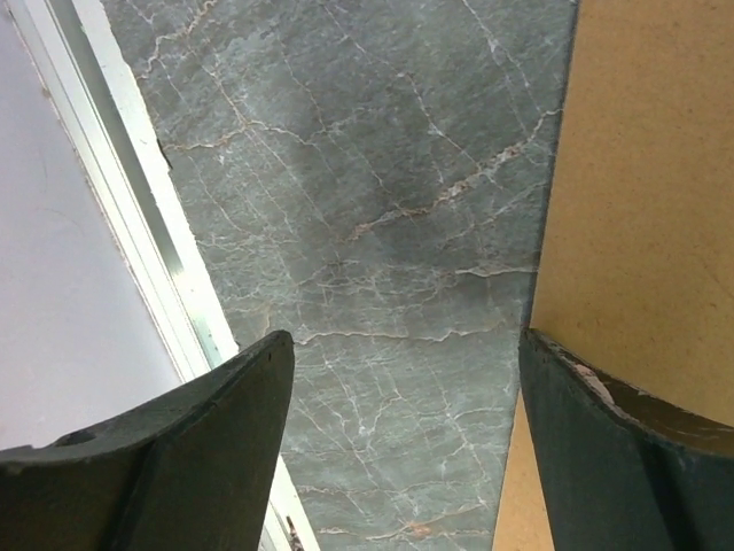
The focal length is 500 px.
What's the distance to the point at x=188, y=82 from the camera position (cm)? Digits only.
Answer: 14.5
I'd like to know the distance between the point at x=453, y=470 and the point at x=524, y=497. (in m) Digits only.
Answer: 0.028
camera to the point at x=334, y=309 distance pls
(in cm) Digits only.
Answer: 16.7
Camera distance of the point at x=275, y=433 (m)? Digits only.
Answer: 0.130
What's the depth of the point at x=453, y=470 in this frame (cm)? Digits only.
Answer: 18.6
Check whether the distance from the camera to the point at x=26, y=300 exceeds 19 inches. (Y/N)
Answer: N
